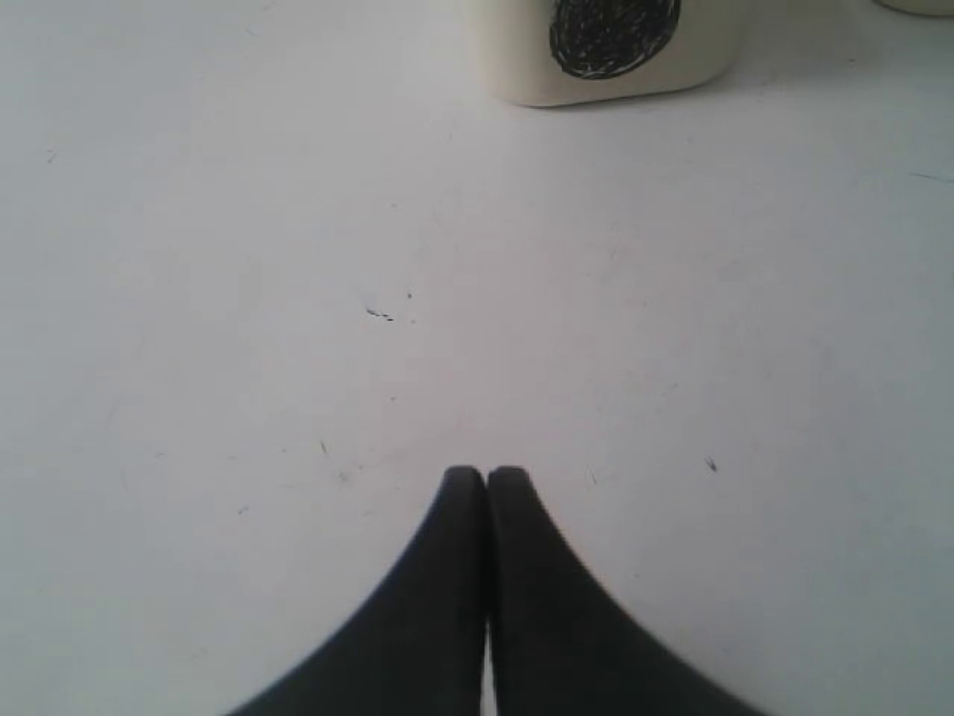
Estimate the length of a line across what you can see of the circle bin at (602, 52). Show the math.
Physical size ≈ 12.4 cm
Edge pixels: (477, 52), (734, 52)
Apparent size = 734 - 477 = 257 px
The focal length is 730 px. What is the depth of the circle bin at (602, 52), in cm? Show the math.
Depth = focal length · physical size / apparent size = 730 · 12.4 / 257 = 35.2 cm
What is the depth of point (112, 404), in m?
0.30
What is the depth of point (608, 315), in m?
0.31
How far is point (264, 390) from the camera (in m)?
0.30
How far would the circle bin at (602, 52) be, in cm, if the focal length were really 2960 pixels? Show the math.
Depth = focal length · physical size / apparent size = 2960 · 12.4 / 257 = 142.8 cm
